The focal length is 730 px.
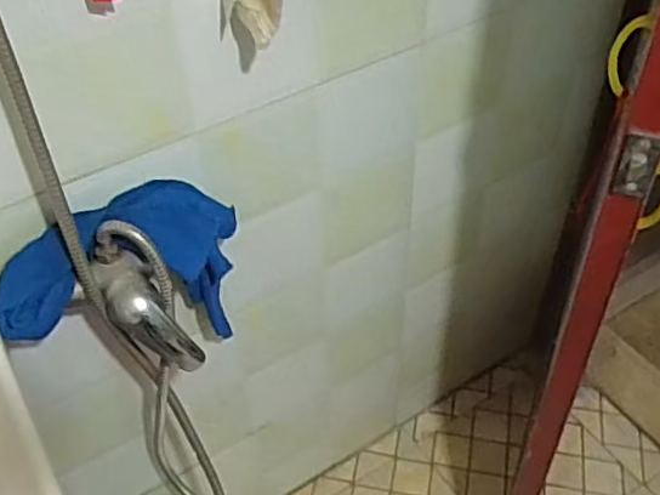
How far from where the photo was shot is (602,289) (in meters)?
0.67

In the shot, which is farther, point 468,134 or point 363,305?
point 363,305

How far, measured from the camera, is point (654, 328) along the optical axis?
1.79 metres

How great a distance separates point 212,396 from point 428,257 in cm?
40.2

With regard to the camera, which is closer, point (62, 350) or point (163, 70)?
point (163, 70)

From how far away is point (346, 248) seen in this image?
1050mm

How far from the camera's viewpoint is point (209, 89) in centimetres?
74.6

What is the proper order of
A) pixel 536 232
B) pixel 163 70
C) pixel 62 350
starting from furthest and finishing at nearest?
pixel 536 232
pixel 62 350
pixel 163 70

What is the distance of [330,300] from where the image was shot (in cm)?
110.3

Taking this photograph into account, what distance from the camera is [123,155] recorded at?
0.72 metres

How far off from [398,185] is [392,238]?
10.5 centimetres

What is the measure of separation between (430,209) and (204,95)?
459mm

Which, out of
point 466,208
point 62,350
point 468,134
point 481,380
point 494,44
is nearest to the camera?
point 62,350

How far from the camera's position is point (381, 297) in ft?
3.88

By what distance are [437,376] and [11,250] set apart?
0.92 m

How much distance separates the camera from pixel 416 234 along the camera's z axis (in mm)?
1122

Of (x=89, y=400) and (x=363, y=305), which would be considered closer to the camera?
(x=89, y=400)

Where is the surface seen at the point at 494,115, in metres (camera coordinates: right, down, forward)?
(0.231, -0.185, 1.041)

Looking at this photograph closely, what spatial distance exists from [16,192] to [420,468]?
977 mm

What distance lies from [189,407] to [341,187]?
38.3cm

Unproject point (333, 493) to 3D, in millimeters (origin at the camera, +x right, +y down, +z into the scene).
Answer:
(6, 457, 1368)

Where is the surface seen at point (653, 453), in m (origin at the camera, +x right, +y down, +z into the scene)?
(0.609, 0.387, 1.407)

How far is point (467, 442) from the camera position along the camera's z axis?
4.726ft
